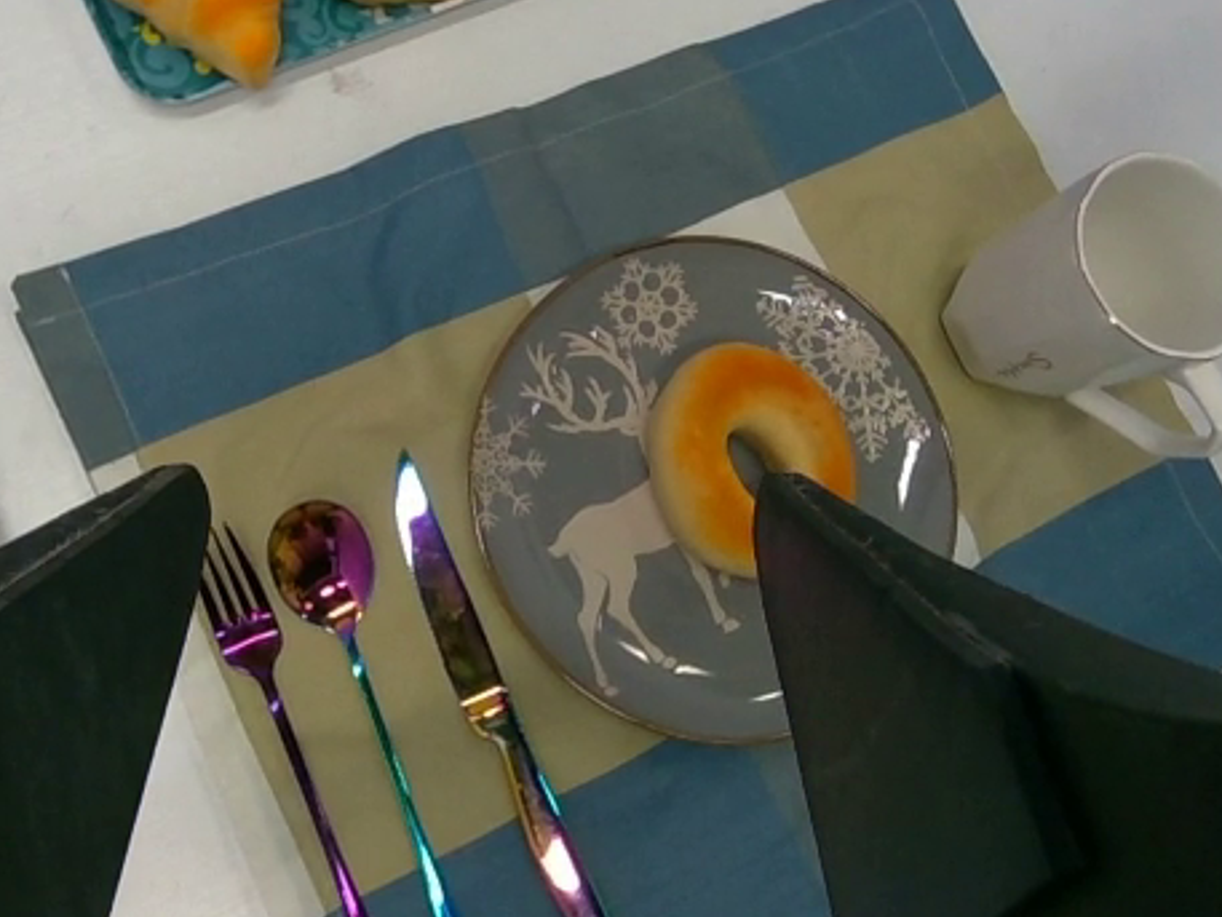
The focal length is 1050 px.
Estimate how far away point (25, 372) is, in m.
0.419
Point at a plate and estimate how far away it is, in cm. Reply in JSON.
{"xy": [656, 637], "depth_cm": 42.6}
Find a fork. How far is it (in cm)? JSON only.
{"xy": [236, 602], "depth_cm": 40.8}
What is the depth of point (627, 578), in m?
0.431
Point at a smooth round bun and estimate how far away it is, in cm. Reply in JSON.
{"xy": [752, 394], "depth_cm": 42.2}
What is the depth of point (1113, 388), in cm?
48.6
